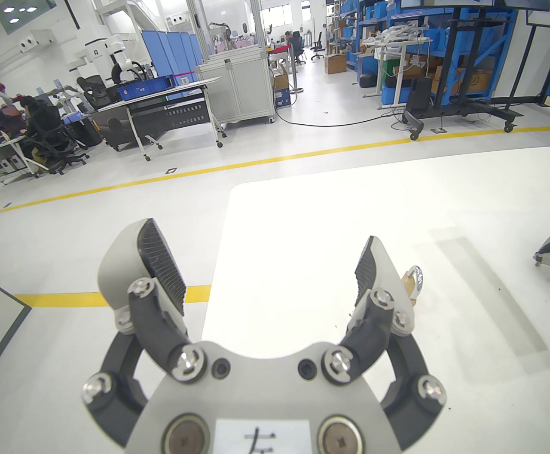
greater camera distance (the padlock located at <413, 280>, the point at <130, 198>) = point at <130, 198>
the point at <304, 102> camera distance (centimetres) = 379
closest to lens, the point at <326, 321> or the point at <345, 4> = point at <326, 321>
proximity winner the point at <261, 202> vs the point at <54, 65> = point at <261, 202>
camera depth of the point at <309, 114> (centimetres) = 321
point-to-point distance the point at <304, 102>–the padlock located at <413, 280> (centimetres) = 430
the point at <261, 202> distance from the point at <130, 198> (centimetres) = 217
